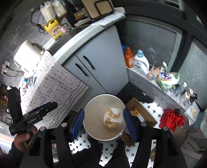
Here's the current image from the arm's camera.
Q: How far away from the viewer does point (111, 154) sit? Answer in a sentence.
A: Along the camera's viewing axis, point (111, 154) is 78.7 cm out.
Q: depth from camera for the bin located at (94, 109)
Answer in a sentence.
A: From where the picture was taken, the bin located at (94, 109) is about 48.5 cm away.
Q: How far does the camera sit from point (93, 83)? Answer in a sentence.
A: Point (93, 83) lies at roughly 61.1 cm from the camera.
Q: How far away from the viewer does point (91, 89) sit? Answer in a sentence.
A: The estimated depth of point (91, 89) from the camera is 63.7 cm.
